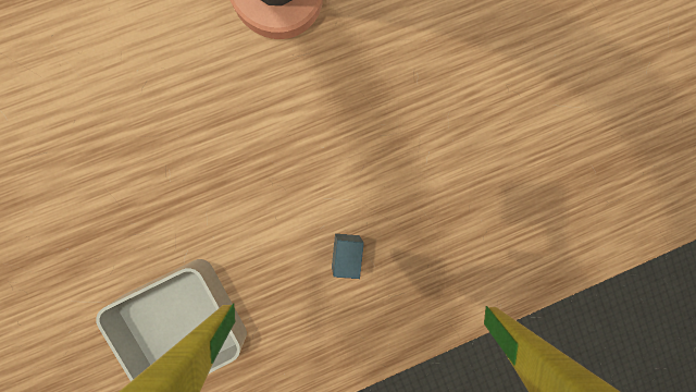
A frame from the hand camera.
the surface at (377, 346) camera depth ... 15 inches.
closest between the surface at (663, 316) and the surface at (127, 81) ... The surface at (127, 81).
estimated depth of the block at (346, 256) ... 13 inches.
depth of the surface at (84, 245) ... 13 inches.
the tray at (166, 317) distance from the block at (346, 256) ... 8 inches.
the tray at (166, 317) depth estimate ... 13 inches.
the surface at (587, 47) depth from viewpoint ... 14 inches.
